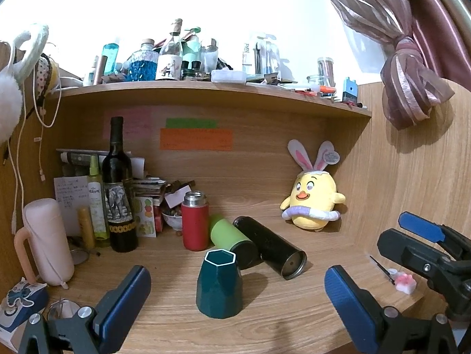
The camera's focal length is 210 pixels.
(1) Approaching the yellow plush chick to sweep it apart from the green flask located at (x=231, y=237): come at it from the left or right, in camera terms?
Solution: left
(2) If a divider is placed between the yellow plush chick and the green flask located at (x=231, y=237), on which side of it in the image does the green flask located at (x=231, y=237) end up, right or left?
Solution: left
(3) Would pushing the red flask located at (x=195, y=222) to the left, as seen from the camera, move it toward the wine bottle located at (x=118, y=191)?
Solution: yes
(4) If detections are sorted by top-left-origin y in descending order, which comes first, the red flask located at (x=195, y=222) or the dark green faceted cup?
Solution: the dark green faceted cup
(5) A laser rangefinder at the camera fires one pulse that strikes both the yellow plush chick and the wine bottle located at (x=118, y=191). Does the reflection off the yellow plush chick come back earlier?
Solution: no
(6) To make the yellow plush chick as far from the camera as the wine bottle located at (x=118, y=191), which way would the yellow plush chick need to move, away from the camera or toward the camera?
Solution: toward the camera
